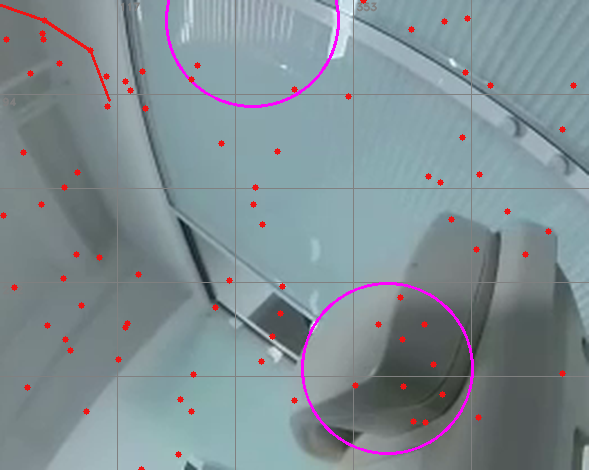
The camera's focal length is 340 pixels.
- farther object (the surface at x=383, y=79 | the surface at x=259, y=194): The surface at x=259, y=194.
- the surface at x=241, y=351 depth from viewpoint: 216 centimetres.
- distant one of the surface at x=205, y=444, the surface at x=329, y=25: The surface at x=205, y=444.
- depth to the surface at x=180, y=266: 218 centimetres.
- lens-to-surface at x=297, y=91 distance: 76 centimetres.
